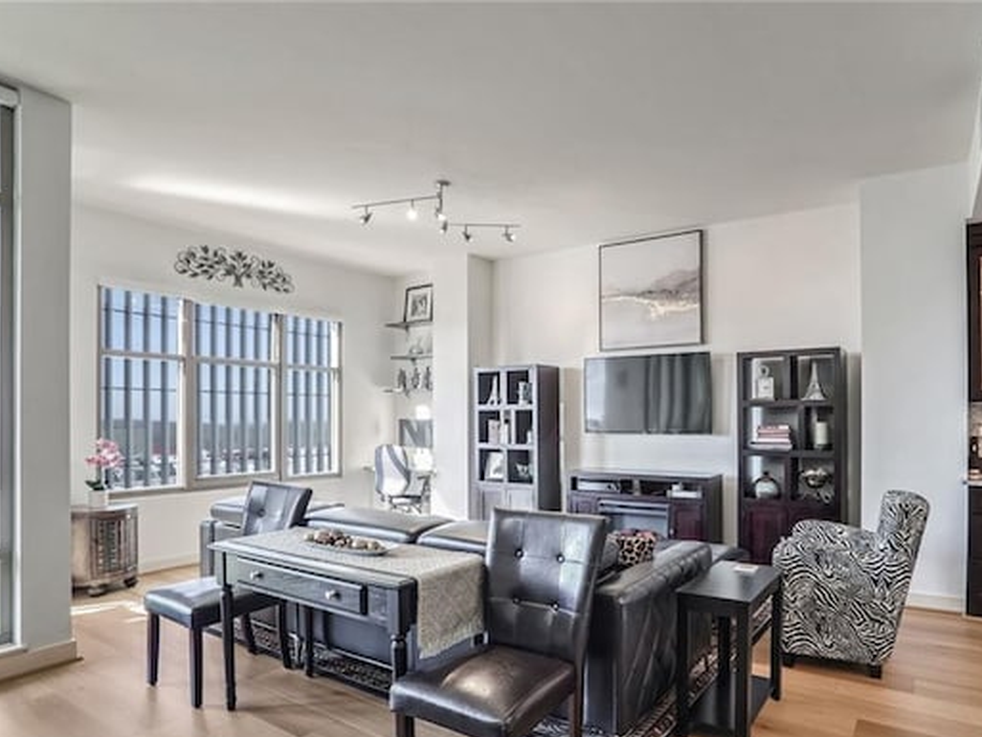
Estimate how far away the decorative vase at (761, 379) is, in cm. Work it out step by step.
Edges: (763, 359), (762, 400)
Actual size ~ 33.6 cm
Size in pixels = sqrt((763 - 762)**2 + (400 - 359)**2) = 41 px
Focal length ~ 630 px
Depth = focal length * actual size / size in pixels = 630 * 33.6 / 41 = 516.3 cm
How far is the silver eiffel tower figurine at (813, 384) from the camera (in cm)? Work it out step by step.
Edges: (815, 362), (813, 400)
Actual size ~ 29.7 cm
Size in pixels = sqrt((815 - 813)**2 + (400 - 362)**2) = 38 px
Depth = focal length * actual size / size in pixels = 630 * 29.7 / 38 = 492.4 cm
